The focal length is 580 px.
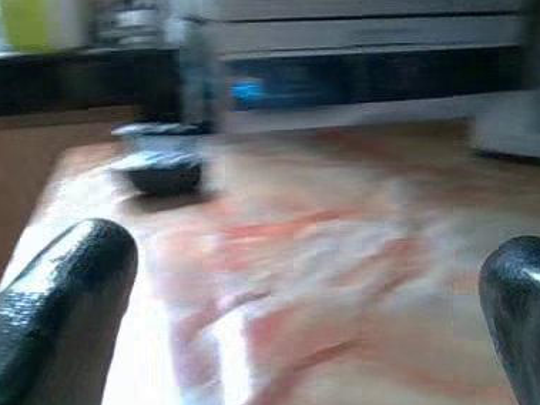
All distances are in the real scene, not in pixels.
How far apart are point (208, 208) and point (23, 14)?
2.051ft

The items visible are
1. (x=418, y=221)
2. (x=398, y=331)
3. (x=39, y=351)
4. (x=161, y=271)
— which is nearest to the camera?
(x=39, y=351)

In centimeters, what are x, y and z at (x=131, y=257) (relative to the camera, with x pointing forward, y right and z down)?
(10.4, -2.5, 1.0)

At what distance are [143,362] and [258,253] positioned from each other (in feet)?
0.492

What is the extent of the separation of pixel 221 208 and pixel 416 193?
18.6cm

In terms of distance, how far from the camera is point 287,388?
0.287 m

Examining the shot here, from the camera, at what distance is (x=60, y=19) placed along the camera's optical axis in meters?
0.951

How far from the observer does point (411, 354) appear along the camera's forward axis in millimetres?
311

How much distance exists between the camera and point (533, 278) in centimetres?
8.6

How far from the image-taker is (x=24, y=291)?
0.248ft

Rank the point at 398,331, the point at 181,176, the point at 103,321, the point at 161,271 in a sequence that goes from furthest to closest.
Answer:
the point at 181,176
the point at 161,271
the point at 398,331
the point at 103,321

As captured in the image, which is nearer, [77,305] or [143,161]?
[77,305]

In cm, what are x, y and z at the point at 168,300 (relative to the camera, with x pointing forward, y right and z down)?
(37.9, -6.6, 6.4)

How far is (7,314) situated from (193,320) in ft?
0.952

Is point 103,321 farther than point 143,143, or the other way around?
point 143,143

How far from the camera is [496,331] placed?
0.323 ft

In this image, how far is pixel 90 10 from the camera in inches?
38.47

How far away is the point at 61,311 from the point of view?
73 millimetres

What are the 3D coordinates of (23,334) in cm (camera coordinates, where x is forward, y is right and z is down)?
(6.7, -2.9, 1.5)

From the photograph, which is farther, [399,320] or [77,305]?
[399,320]

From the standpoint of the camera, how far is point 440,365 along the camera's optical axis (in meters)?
0.300

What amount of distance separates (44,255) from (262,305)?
0.935ft

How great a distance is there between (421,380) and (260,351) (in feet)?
0.288
